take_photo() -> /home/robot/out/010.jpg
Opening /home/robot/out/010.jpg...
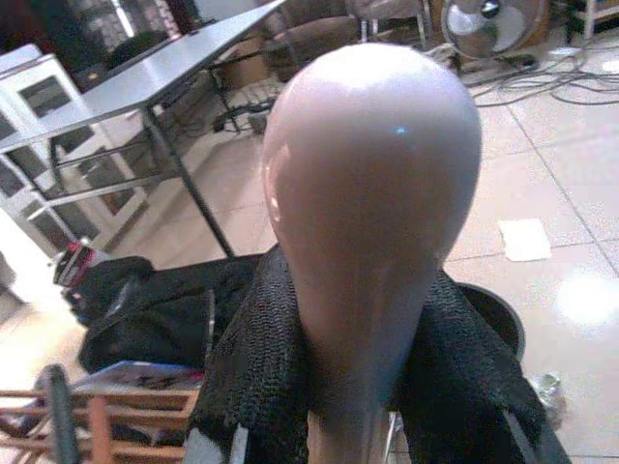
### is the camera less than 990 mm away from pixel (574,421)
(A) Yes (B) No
A

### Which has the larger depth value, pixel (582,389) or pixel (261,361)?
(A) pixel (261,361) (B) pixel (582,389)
B

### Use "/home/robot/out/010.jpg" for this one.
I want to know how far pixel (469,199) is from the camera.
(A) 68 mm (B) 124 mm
A

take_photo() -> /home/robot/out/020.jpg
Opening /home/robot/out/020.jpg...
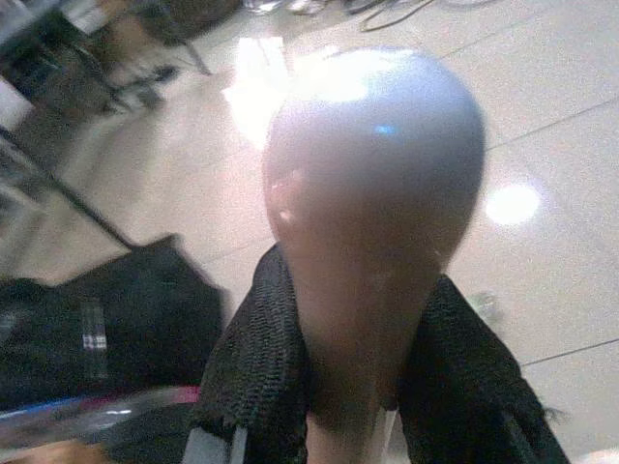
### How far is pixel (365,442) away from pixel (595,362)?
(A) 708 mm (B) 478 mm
A

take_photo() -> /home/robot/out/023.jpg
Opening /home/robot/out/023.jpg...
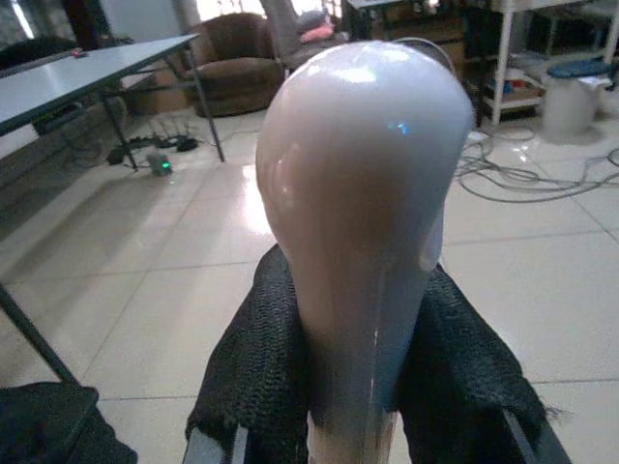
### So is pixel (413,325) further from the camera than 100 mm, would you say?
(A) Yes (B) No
B

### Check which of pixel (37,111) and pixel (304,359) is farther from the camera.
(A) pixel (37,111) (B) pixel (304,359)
A

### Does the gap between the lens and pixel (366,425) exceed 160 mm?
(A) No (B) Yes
A

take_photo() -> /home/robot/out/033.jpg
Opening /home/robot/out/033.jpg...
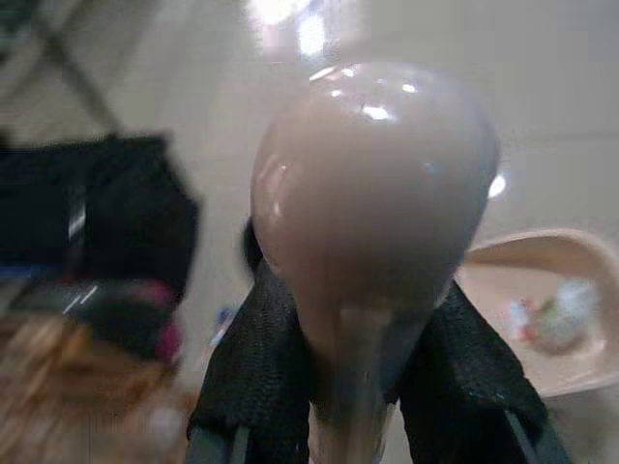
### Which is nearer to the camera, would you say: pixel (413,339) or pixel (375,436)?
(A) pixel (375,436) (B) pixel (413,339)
B

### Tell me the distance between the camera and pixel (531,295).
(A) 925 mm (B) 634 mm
B

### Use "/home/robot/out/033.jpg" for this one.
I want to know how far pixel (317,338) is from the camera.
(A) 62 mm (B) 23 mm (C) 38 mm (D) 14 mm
A

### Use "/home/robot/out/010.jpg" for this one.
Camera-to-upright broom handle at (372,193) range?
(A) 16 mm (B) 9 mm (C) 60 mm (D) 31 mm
C

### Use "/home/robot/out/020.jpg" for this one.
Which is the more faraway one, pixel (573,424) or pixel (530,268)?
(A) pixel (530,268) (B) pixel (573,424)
A

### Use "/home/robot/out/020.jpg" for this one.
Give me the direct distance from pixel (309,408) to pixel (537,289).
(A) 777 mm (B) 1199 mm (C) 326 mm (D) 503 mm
A

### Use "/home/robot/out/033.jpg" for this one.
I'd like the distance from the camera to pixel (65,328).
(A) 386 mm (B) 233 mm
A

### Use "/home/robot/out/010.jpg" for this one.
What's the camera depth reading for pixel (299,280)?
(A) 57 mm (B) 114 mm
A

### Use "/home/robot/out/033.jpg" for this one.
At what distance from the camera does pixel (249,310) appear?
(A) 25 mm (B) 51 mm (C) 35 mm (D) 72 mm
D

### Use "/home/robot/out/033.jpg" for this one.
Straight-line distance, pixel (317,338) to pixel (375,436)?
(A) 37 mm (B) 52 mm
A

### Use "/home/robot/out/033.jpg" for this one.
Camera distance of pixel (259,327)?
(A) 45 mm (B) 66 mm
B

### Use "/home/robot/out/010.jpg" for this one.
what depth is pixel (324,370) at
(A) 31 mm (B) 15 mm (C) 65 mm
C

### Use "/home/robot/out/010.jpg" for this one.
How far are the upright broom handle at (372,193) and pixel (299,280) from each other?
17 mm.

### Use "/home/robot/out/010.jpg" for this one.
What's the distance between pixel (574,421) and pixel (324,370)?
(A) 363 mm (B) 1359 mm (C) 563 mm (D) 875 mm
D

